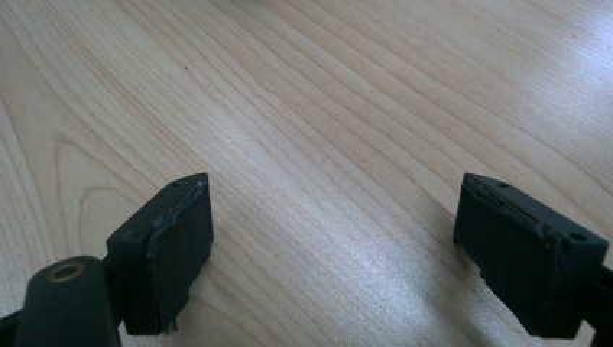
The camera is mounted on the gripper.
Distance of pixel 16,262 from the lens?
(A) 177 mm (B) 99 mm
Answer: B
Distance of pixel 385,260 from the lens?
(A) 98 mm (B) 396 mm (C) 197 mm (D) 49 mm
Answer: A
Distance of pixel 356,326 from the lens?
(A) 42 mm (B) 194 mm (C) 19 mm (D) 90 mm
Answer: D
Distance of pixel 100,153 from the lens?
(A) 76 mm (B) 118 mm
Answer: B
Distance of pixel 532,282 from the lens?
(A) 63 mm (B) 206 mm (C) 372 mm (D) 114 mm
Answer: A
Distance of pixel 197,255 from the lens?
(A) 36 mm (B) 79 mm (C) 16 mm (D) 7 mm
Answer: B
